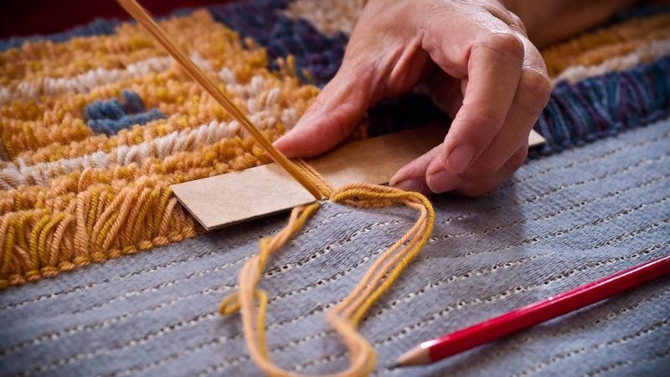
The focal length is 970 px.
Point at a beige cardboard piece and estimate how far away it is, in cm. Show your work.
Location: (287, 193)
Edges: (187, 208), (538, 135)
Span in the image = sqrt((538 - 187)^2 + (208 - 135)^2) = 359 px
True span ≈ 18.5 cm
Depth = focal length * true span / span in the image = 970 * 18.5 / 359 = 50.0 cm
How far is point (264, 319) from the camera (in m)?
0.430
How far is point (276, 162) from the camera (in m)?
0.511
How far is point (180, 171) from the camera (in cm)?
50.3
